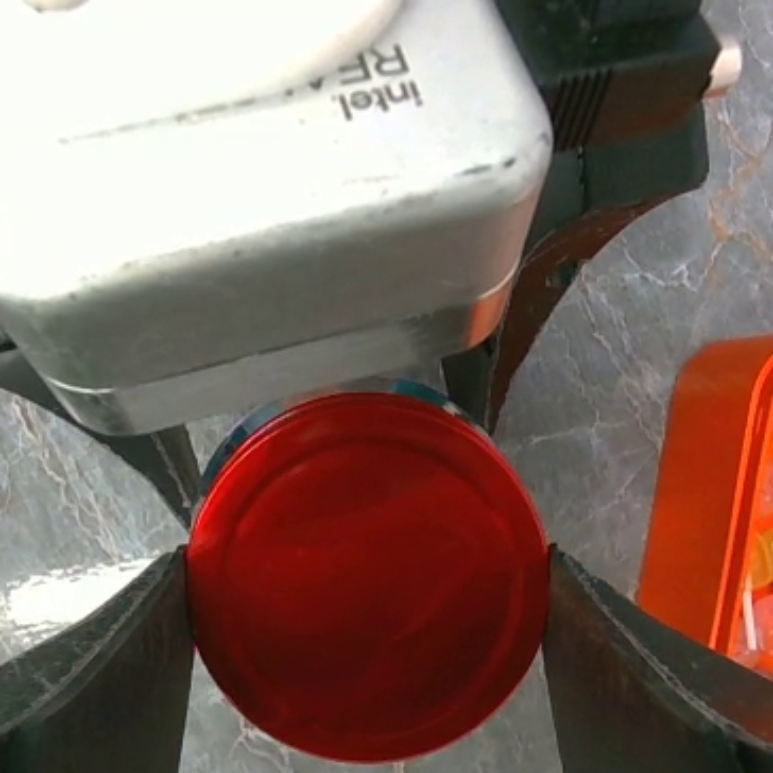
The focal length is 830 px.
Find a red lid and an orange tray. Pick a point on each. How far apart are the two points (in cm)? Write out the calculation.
Red lid: pixel (370, 544), depth ≈ 13.9 cm
Orange tray: pixel (723, 438), depth ≈ 24.3 cm
Offset in the image plane ≈ 10.4 cm
Depth offset = 24.3 − 13.9 = 10.4 cm
Straight-line distance = √(offset in the image plane² + depth offset²) = √(10.4² + 10.4²) = 14.7 cm
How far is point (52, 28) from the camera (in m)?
0.052
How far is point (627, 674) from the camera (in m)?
0.098
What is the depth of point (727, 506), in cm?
23.5
